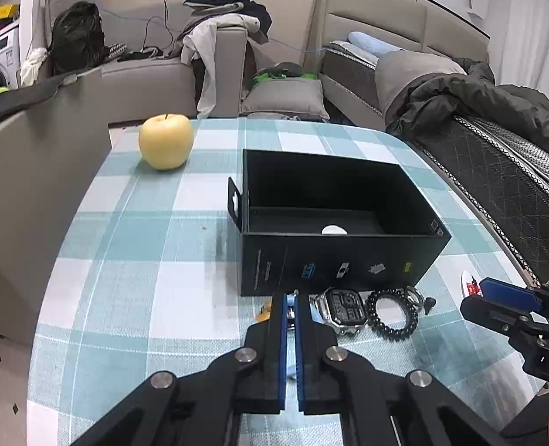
how far away is the point at (239,90) from the black box @ (331,218)
Report lengths in cm. 119.3 centimetres
how far away is the point at (451,336) from the point at (106,44)
Report lengths in cm. 209.2 centimetres
how far away is the point at (126,96) from the point at (92,219)
Report lengths in cm. 118.9 centimetres
